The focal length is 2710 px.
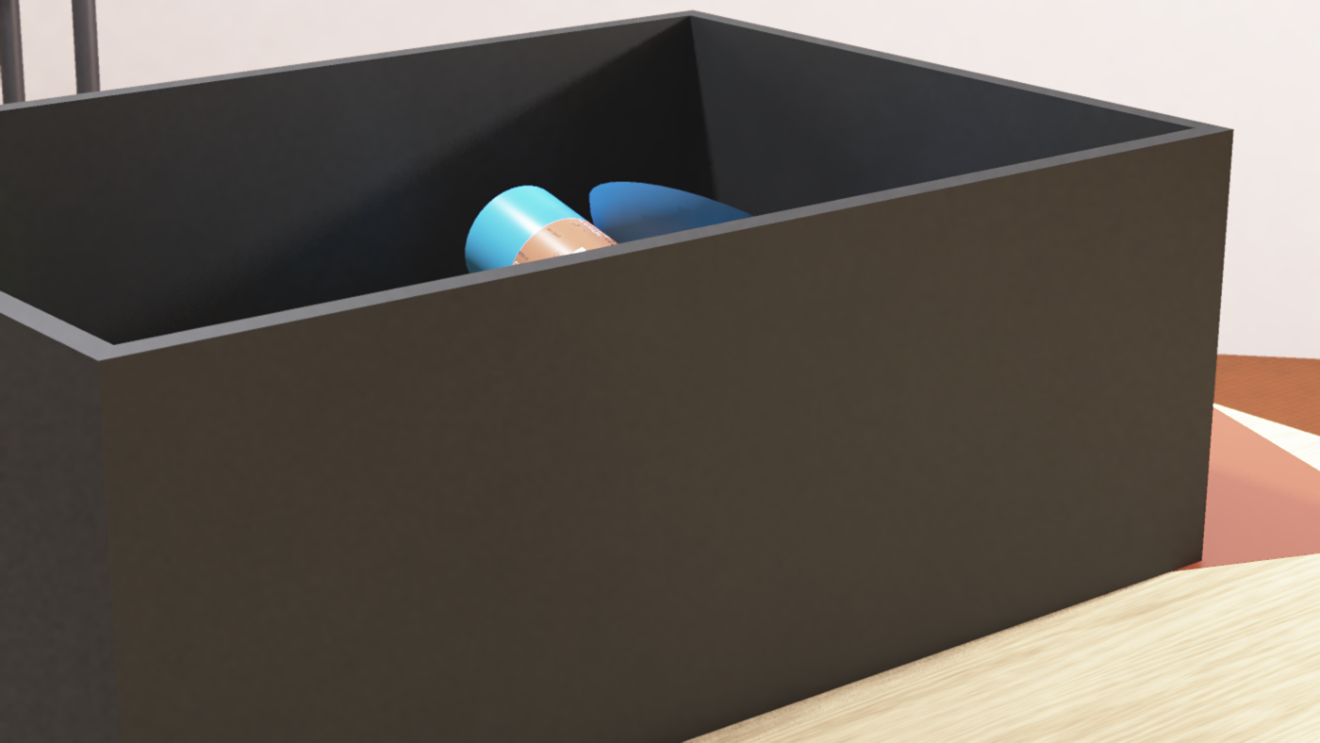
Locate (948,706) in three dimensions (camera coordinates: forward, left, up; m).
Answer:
(1.188, -0.126, -0.147)

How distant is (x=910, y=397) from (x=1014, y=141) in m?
0.244

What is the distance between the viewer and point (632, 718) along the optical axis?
3.703 ft

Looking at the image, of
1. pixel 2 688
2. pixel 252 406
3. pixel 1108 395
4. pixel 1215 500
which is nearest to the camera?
pixel 252 406

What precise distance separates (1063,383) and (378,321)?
38.8 centimetres

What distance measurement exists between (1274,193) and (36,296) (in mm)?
3579

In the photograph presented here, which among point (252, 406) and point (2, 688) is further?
point (2, 688)

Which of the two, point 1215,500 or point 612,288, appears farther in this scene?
point 1215,500

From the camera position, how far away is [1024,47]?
462.4cm

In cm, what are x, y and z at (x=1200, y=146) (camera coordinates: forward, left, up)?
(127.6, -25.4, 10.6)

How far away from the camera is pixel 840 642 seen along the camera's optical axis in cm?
119.9

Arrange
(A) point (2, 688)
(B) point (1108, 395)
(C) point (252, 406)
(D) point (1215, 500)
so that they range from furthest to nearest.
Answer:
(D) point (1215, 500) > (B) point (1108, 395) > (A) point (2, 688) > (C) point (252, 406)

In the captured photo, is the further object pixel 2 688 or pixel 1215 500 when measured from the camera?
pixel 1215 500

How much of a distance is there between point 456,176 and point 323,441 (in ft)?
1.676

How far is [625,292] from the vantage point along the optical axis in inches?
42.11

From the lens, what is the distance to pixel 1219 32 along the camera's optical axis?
4572 millimetres

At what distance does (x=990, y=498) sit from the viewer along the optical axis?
124.0 cm

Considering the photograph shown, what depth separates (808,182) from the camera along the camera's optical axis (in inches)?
59.57

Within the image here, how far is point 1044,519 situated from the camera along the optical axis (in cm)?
126.9

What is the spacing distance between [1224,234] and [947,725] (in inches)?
11.64

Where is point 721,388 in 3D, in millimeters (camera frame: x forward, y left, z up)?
(1116, -25, -7)

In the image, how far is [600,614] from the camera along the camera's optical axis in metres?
1.103

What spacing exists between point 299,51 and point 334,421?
12.747 ft
